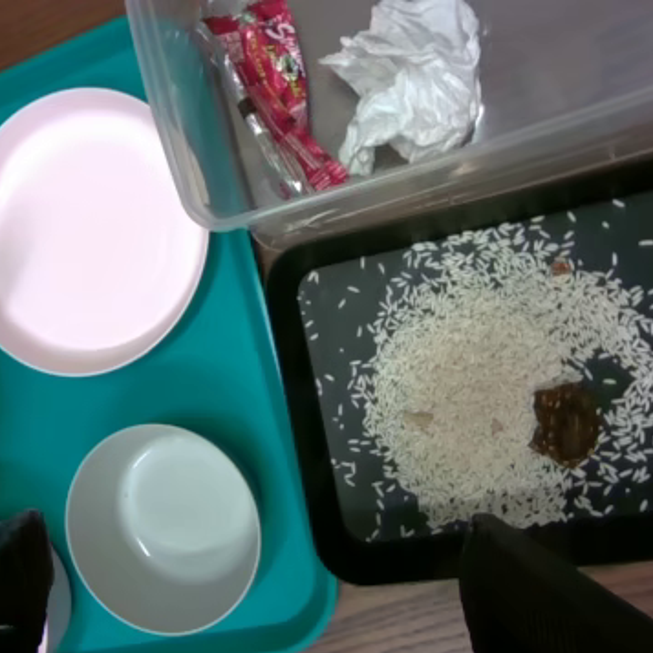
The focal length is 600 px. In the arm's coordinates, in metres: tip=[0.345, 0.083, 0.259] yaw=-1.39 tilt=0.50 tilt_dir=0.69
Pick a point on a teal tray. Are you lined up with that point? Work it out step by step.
Teal tray: pixel (24, 419)
Where the gripper would land: (368, 387)
Gap right in the image ~ -0.238 m
Gap up in the image ~ -0.032 m
Image right, in the arm's axes = (cos(yaw), sin(yaw)) = (cos(-1.39), sin(-1.39)) = (0.180, -0.984)
Image up, in the arm's axes = (-sin(yaw), cos(yaw)) = (0.984, 0.180)
Move = gap right * image right + gap up * image up = -0.238 * (0.180, -0.984) + (-0.032) * (0.984, 0.180) = (-0.074, 0.228) m
Goal = tip + move = (0.345, 0.083) + (-0.074, 0.228) = (0.271, 0.311) m
Distance to move = sqrt((-0.074)**2 + 0.228**2) = 0.240 m
Lined up (within 0.02 m)? 0.240 >= 0.02, so no
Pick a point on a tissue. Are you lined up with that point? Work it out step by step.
Tissue: pixel (406, 63)
Where the gripper would land: (368, 387)
Gap right in the image ~ 0.021 m
Gap up in the image ~ 0.169 m
Image right, in the arm's axes = (cos(yaw), sin(yaw)) = (cos(-1.39), sin(-1.39)) = (0.180, -0.984)
Image up, in the arm's axes = (-sin(yaw), cos(yaw)) = (0.984, 0.180)
Move = gap right * image right + gap up * image up = 0.021 * (0.180, -0.984) + 0.169 * (0.984, 0.180) = (0.170, 0.010) m
Goal = tip + move = (0.345, 0.083) + (0.170, 0.010) = (0.515, 0.093) m
Distance to move = sqrt(0.170**2 + 0.010**2) = 0.170 m
Lined up (within 0.02 m)? 0.170 >= 0.02, so no
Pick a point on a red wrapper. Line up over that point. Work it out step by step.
Red wrapper: pixel (260, 37)
Where the gripper would land: (368, 387)
Gap right in the image ~ -0.063 m
Gap up in the image ~ 0.206 m
Image right, in the arm's axes = (cos(yaw), sin(yaw)) = (cos(-1.39), sin(-1.39)) = (0.180, -0.984)
Image up, in the arm's axes = (-sin(yaw), cos(yaw)) = (0.984, 0.180)
Move = gap right * image right + gap up * image up = -0.063 * (0.180, -0.984) + 0.206 * (0.984, 0.180) = (0.191, 0.099) m
Goal = tip + move = (0.345, 0.083) + (0.191, 0.099) = (0.536, 0.182) m
Distance to move = sqrt(0.191**2 + 0.099**2) = 0.215 m
Already lined up (within 0.02 m)? 0.215 >= 0.02, so no
